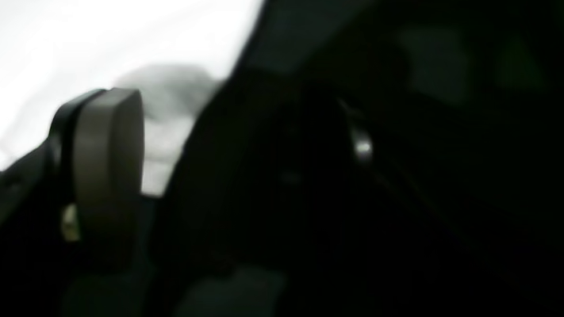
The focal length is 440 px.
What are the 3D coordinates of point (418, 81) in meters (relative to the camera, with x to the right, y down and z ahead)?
(0.034, -0.020, 0.117)

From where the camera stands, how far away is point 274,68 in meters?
0.121

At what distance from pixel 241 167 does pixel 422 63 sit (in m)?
0.056

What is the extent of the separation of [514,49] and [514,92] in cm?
1.0

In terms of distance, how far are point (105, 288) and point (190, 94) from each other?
0.236ft

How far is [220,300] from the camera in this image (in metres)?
0.135

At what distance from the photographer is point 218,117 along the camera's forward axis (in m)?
0.126

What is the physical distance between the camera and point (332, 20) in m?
0.117

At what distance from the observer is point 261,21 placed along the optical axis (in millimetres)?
120

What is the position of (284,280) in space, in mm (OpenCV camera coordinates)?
(0, 35, 130)

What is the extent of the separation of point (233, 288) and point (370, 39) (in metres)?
0.081

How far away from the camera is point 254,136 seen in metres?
0.125

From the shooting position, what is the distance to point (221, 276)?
0.438ft

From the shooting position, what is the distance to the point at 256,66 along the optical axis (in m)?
0.122

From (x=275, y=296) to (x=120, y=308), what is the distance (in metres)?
0.053

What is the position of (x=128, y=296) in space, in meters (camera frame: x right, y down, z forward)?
(-0.050, 0.045, 0.140)

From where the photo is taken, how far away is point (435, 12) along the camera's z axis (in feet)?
0.373

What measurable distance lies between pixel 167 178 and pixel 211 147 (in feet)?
0.057
